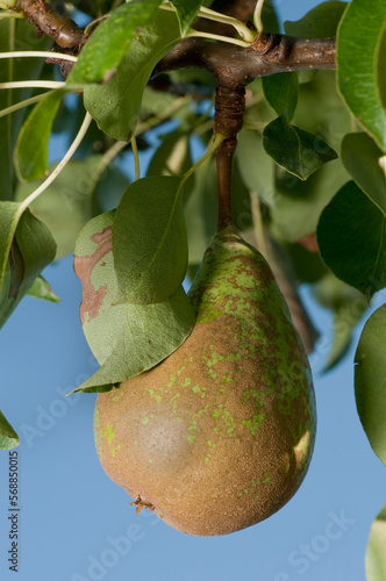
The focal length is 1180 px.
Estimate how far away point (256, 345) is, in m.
0.37
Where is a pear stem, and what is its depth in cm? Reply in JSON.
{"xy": [229, 144], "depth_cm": 41.6}
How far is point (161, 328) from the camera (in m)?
0.37
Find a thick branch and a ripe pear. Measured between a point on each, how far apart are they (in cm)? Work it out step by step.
Thick branch: at (250, 58), depth ≈ 39.0 cm
Ripe pear: at (217, 406), depth ≈ 35.9 cm
Difference in the image plane ≈ 11.3 cm
Depth difference = 39.0 - 35.9 = 3.1 cm
Total distance = sqrt(difference in the image plane^2 + depth difference^2) = sqrt(11.3^2 + 3.1^2) = 11.7 cm
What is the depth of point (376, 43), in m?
0.30
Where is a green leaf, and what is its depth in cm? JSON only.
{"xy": [123, 321], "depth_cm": 37.0}
